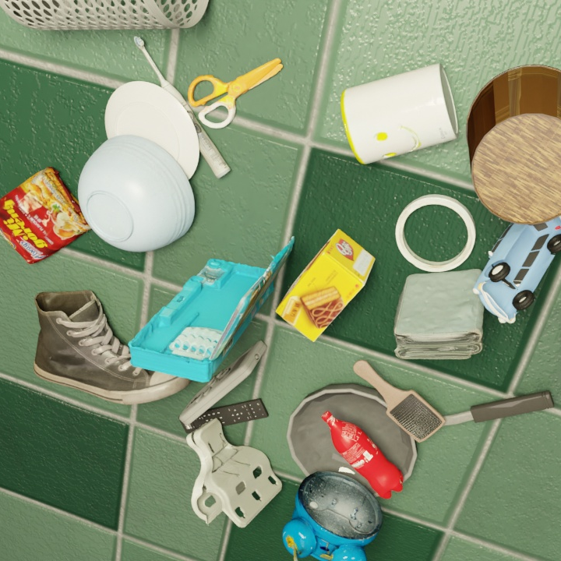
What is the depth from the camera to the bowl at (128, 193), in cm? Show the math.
Opposite edges: (77, 194), (193, 194)
True span across the view ≈ 14.2 cm
Span in the image = 193 - 77 = 116 px
Focal length ≈ 710 px
Depth = focal length * true span / span in the image = 710 * 14.2 / 116 = 86.9 cm
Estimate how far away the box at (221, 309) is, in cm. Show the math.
Opposite edges: (293, 237), (166, 373)
True span across the view ≈ 21.4 cm
Span in the image = sqrt((293 - 166)^2 + (373 - 237)^2) = 186 px
Depth = focal length * true span / span in the image = 710 * 21.4 / 186 = 81.7 cm
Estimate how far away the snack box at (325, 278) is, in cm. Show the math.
Opposite edges: (360, 245), (292, 326)
True span across the view ≈ 12.7 cm
Span in the image = sqrt((360 - 292)^2 + (326 - 245)^2) = 106 px
Depth = focal length * true span / span in the image = 710 * 12.7 / 106 = 85.1 cm
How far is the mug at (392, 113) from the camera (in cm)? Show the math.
Opposite edges: (344, 131), (453, 101)
True span across the view ≈ 11.9 cm
Span in the image = sqrt((453 - 344)^2 + (131 - 101)^2) = 113 px
Depth = focal length * true span / span in the image = 710 * 11.9 / 113 = 74.8 cm
